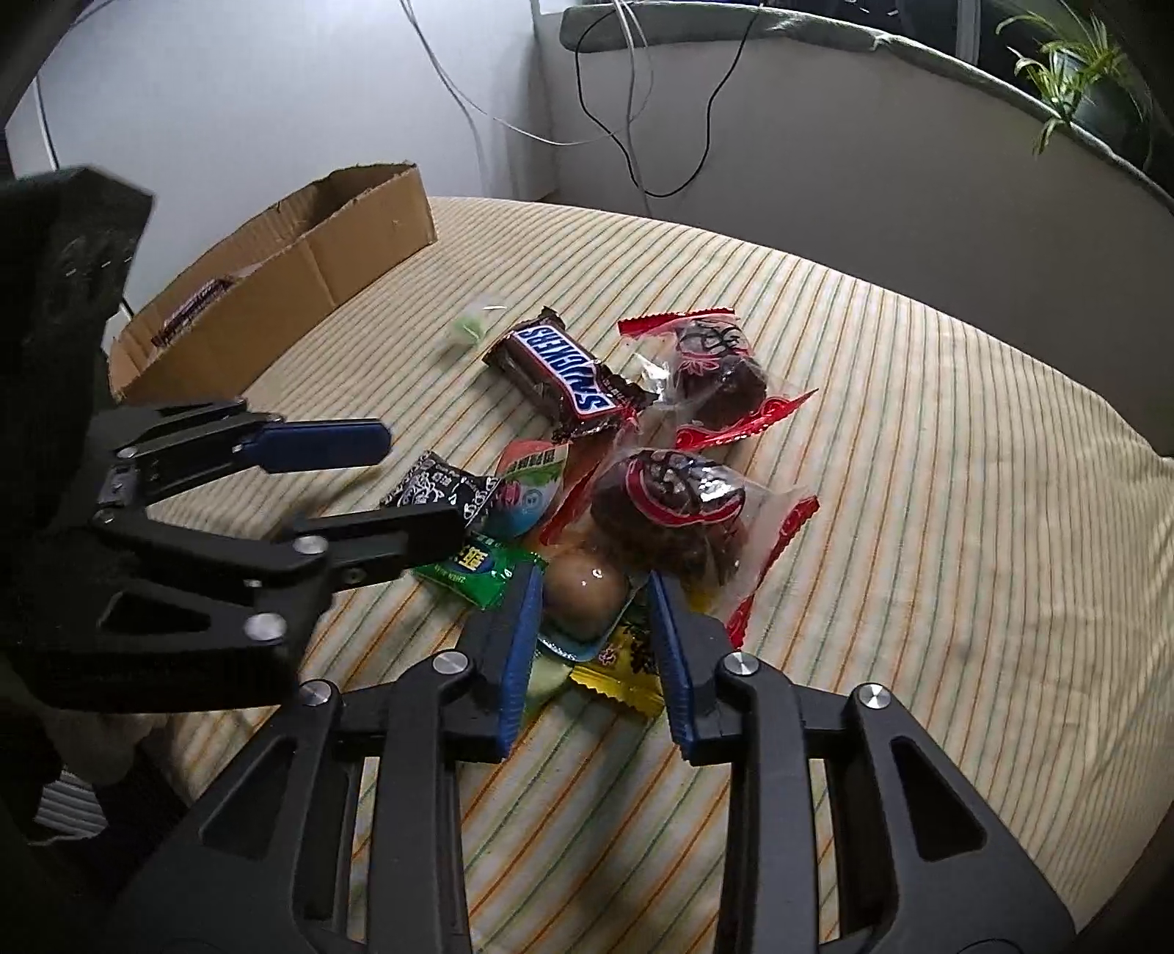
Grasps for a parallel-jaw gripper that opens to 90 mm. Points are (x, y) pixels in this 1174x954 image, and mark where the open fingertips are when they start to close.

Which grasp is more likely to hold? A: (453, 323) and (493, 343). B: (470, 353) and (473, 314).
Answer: B

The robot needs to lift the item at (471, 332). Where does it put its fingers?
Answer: [[453, 355], [478, 315]]

